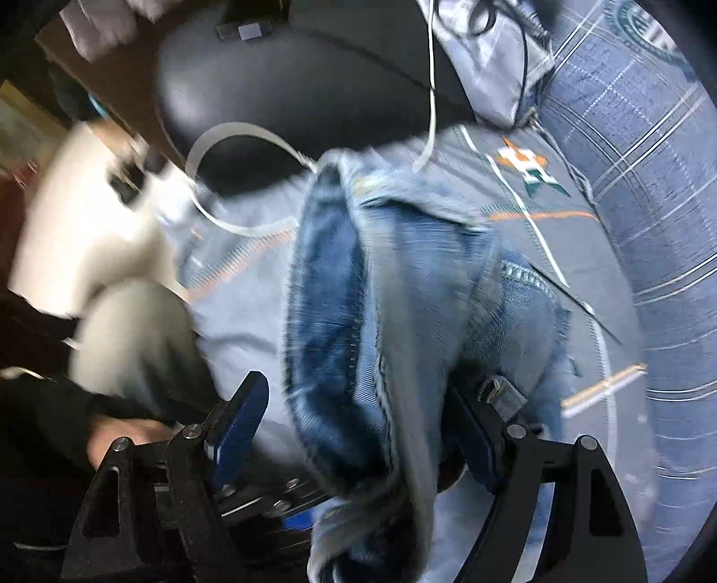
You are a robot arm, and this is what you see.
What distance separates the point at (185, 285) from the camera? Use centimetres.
25.5 centimetres.

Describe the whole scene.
A gripper with two black fingers is at a piece of blue denim clothing above a grey patterned fabric surface. White and dark cords lie around it, with a smooth black object behind and blue plaid fabric on the right. On the left, part of a person and a pale floor are visible, somewhat blurred.

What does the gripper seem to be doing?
Picking up or moving a denim garment.

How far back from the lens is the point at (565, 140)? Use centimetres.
23.7 centimetres.

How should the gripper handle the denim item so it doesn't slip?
Pinch a thick fold firmly.

